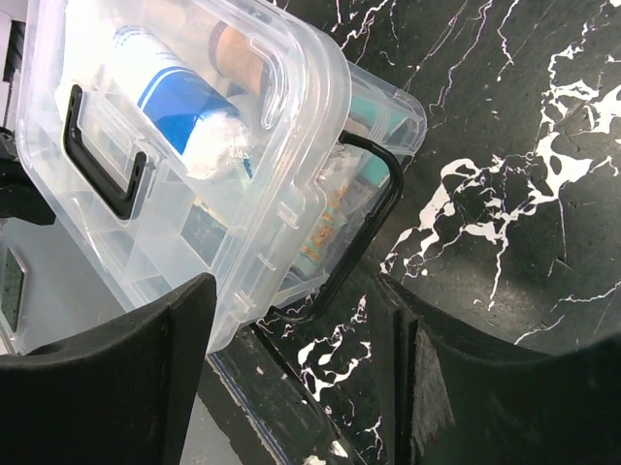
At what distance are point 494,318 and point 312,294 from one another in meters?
0.13

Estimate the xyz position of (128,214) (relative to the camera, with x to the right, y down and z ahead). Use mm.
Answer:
(-91, -11, 190)

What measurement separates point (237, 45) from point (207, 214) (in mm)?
70

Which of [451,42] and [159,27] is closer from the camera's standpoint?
[159,27]

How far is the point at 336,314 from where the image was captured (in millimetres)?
289

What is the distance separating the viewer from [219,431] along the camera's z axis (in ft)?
1.27

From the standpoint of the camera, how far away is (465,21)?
0.21 metres

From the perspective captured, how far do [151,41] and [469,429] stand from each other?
19.5 centimetres

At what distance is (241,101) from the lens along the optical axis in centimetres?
14.7

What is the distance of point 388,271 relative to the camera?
260mm

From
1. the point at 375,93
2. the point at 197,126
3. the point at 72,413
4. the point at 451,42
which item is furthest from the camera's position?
the point at 451,42

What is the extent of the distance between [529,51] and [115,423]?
23.9 cm

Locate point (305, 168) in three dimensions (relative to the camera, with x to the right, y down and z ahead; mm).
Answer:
(-2, -25, 140)

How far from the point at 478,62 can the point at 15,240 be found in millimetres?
761

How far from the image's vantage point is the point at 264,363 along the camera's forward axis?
13.44 inches

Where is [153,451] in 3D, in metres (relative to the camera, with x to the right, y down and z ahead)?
(-0.036, 0.049, 0.086)

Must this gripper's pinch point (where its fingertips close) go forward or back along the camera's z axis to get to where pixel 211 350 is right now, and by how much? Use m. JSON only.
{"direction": "forward", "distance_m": 0.035}

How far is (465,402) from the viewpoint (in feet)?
0.20

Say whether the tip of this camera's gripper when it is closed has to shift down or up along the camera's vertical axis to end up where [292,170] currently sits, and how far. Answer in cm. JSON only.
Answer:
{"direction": "up", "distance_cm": 4.0}

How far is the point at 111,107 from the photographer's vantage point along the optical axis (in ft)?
0.64

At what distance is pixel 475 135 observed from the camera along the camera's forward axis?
8.61 inches

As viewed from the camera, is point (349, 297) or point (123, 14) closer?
point (123, 14)

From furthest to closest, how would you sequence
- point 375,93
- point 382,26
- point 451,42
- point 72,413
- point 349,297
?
point 349,297 → point 382,26 → point 451,42 → point 375,93 → point 72,413

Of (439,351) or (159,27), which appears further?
(159,27)

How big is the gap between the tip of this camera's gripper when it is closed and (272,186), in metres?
0.04

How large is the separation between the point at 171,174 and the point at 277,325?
0.18 metres

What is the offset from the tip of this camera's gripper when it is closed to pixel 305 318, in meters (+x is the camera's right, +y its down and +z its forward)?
(0.003, 0.047, 0.148)
